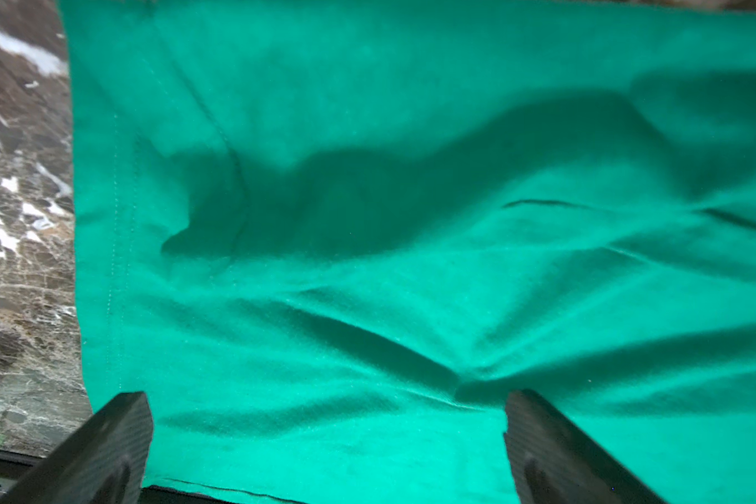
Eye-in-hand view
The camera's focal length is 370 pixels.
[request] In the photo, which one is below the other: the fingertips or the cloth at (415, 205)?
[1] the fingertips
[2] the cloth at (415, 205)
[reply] [1] the fingertips
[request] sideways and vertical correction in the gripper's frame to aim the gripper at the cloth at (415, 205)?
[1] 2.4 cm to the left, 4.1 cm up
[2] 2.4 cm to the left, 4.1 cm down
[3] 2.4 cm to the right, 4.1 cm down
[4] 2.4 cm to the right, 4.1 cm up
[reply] [4] 2.4 cm to the right, 4.1 cm up
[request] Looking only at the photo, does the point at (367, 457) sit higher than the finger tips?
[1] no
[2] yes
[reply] [1] no
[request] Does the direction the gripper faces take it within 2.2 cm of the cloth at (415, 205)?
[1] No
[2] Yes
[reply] [1] No
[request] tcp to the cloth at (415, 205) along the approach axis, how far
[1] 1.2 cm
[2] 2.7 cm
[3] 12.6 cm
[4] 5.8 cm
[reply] [2] 2.7 cm
